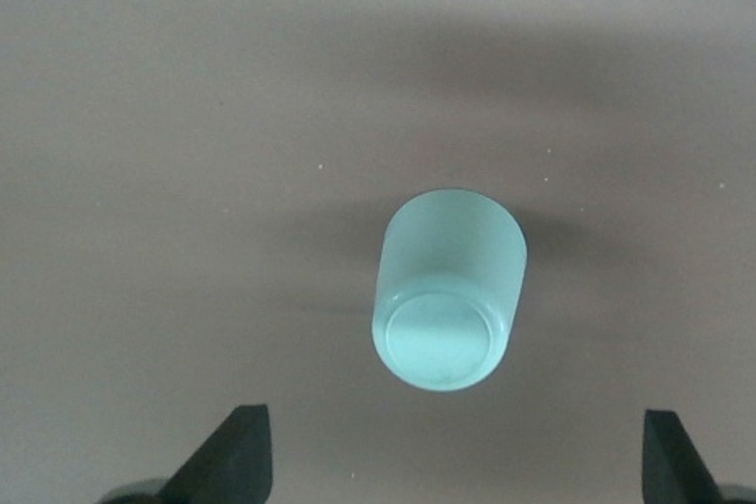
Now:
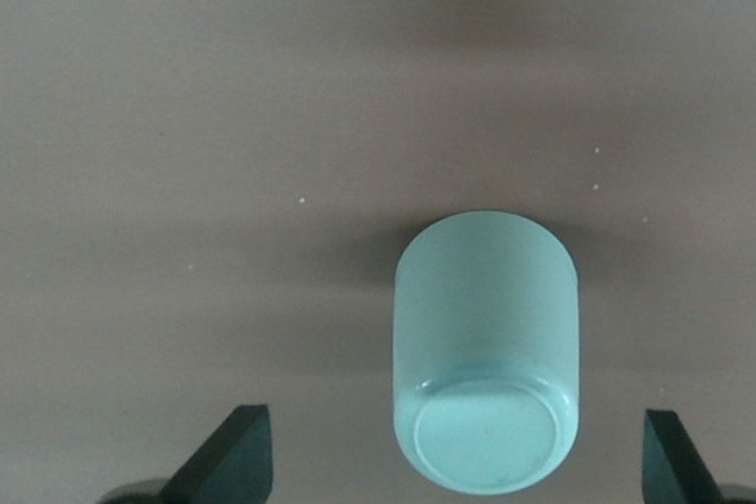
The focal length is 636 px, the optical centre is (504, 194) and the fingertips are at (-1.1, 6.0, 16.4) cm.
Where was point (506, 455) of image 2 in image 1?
[451, 357]
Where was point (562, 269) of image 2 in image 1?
[514, 233]
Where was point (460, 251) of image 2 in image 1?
[439, 212]
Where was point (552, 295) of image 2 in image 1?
[504, 249]
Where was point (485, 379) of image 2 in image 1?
[442, 296]
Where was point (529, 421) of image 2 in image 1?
[471, 332]
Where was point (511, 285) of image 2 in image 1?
[472, 238]
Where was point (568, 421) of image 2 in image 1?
[501, 335]
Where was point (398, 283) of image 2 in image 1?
[388, 230]
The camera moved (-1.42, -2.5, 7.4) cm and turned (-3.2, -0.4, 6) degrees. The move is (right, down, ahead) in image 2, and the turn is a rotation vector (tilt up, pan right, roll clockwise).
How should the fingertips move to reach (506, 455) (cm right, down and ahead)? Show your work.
Match in image 1: (451, 357)
Lens distortion: small
Corrected for the turn = (451, 357) rotated by (3.2, 0.4, -6) degrees = (471, 324)
Parallax in y = 324 - 455 = -131 px
Pixels from centre = 324 - 194 = 130 px
Depth = (focal length * move down - pixels from centre * move ahead) / parallax = (636 * (-2.5) - 130 * 7.4) / (-131) = (-1590 - 962) / (-131) = -2552 / (-131) = 19.5 cm
Right of the camera = (x - centre x) * depth / focal length = (506 - 504) * 19.5 / 636 = 0.1 cm
Down from the camera = (y - centre y) * depth / focal length = (455 - 194) * 19.5 / 636 = 8.0 cm
From the fingertips = (right, down, depth) - fingertips = (0.1, 8.0, 19.5) - (-1.1, 6.0, 16.4) = (1.2, 2.0, 3.1) cm
Is that point where the fingertips would close? no
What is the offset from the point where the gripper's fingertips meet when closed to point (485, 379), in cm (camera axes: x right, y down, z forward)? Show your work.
Match in image 1: (442, 296)
Lens distortion: small
Corrected for the turn = (442, 296) rotated by (3.2, 0.4, -6) degrees = (456, 265)
Parallax in y = 265 - 379 = -114 px
Pixels from centre = 265 - 194 = 71 px
Depth = (focal length * move down - pixels from centre * move ahead) / parallax = (636 * (-2.5) - 71 * 7.4) / (-114) = (-1590 - 525.4) / (-114) = -2115.4 / (-114) = 18.6 cm
Right of the camera = (x - centre x) * depth / focal length = (485 - 504) * 18.6 / 636 = -0.6 cm
Down from the camera = (y - centre y) * depth / focal length = (379 - 194) * 18.6 / 636 = 5.4 cm
From the fingertips = (right, down, depth) - fingertips = (-0.6, 5.4, 18.6) - (-1.1, 6.0, 16.4) = (0.5, -0.6, 2.2) cm
Is that point where the fingertips would close? no
